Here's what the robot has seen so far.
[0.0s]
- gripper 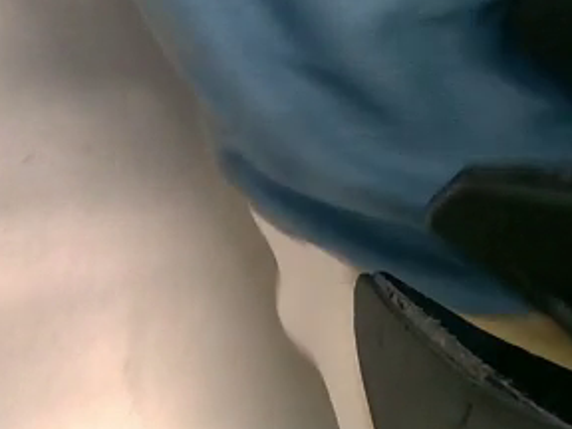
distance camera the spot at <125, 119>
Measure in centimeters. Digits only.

30.4

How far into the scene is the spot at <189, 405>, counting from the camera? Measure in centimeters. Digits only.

33.6

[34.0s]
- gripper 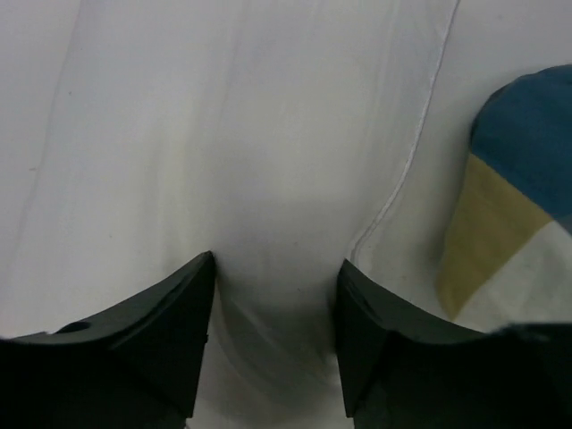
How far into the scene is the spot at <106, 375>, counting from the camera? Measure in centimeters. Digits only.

6.1

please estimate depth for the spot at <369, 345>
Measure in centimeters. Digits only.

7.9

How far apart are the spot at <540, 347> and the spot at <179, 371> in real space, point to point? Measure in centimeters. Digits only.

9.3

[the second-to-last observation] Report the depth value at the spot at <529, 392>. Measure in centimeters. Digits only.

9.1

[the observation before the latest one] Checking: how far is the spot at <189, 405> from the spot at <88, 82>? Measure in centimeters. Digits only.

14.4

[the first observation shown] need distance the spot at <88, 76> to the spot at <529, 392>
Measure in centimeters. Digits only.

23.5

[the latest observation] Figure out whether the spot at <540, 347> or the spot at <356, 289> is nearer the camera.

spot at <540, 347>

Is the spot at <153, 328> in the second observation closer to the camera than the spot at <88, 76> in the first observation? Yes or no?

yes

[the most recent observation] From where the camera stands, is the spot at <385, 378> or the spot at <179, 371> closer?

spot at <385, 378>

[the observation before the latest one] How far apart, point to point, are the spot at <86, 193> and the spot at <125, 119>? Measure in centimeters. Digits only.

3.4

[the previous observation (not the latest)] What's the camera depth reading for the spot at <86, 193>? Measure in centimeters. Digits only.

29.4

